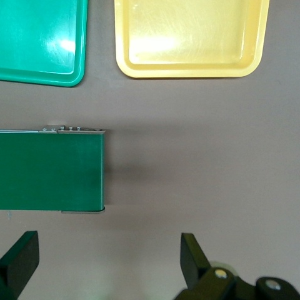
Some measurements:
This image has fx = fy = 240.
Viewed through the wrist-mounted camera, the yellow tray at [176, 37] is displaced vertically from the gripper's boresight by twenty-four centimetres up.
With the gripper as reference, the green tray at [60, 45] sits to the left.
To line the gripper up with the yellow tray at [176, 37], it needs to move ten centimetres right.
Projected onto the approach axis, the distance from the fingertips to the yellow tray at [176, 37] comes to thirty-one centimetres.
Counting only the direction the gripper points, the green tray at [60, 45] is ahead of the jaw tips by thirty-one centimetres.
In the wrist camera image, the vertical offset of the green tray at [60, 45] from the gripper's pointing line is twenty-two centimetres up.
